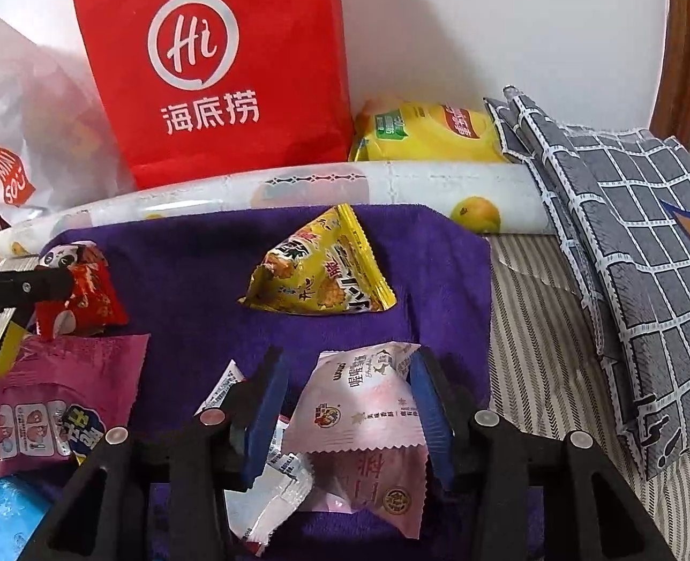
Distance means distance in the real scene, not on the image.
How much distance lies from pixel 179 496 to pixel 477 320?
151 mm

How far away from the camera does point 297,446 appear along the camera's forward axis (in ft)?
0.346

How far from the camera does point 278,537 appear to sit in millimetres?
108

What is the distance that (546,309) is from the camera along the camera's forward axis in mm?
187

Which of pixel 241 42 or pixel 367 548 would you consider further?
pixel 241 42

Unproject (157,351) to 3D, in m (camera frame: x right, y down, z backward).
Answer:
(-0.118, 0.045, -0.180)

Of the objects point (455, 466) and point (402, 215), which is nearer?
point (455, 466)

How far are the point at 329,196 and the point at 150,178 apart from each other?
197 mm

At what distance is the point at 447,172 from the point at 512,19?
233mm

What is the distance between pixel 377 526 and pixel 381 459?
0.036 meters

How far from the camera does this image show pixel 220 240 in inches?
8.71

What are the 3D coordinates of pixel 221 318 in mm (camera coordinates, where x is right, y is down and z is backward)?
(-77, 24, -194)

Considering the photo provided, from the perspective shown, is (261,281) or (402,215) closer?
(261,281)

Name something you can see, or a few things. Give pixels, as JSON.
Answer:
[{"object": "grey checked cushion", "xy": [654, 249]}, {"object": "plain white wall", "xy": [504, 3]}]

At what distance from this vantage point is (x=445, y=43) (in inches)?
10.84

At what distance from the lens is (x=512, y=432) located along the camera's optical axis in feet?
0.219

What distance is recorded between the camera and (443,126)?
27.0 centimetres

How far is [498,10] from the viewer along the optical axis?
0.236 m
